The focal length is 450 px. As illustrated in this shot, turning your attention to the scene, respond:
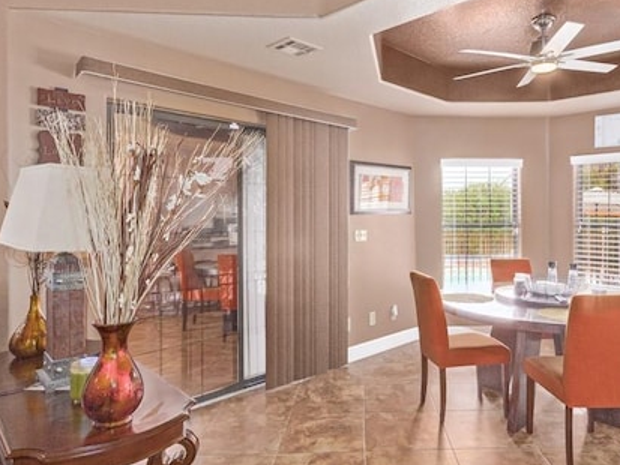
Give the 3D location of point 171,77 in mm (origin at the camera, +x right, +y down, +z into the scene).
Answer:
(-900, -1044, 3125)

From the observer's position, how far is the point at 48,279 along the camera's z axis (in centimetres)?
276

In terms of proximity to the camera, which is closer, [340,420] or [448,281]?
[340,420]

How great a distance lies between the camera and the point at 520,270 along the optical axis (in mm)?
4052

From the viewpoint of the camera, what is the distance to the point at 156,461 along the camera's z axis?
5.66 ft

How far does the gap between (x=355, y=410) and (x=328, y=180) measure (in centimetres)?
191

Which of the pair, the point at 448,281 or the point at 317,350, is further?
the point at 448,281

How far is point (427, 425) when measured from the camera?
9.79 ft

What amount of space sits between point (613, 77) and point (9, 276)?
15.8ft

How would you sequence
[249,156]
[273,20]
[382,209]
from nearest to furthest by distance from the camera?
[273,20] → [249,156] → [382,209]

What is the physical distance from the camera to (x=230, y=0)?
8.47 feet

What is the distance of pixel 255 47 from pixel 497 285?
2728mm

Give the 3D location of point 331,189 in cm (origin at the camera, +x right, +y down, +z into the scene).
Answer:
(21, -39, 407)

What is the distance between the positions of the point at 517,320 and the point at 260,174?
225 cm

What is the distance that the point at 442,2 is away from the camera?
2301 millimetres

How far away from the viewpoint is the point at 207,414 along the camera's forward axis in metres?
3.37

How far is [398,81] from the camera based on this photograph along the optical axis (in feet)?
12.5

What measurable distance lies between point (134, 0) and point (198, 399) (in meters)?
2.70

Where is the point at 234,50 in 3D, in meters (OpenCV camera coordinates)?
(-0.50, -1.25, 3.13)

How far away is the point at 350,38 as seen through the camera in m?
2.80

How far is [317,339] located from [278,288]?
25.0 inches

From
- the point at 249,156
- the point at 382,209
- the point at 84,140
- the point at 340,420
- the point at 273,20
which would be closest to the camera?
the point at 84,140

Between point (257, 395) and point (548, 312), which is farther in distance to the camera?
point (257, 395)
